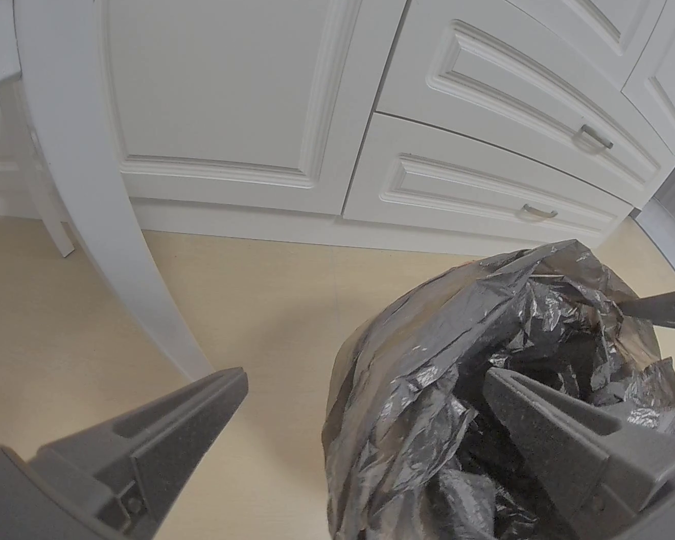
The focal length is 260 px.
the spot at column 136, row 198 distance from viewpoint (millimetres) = 365
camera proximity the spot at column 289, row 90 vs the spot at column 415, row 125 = spot at column 289, row 90
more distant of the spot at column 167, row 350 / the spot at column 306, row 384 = spot at column 306, row 384
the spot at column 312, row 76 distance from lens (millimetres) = 250
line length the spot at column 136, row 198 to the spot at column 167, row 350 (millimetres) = 326
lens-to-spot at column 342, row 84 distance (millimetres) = 259
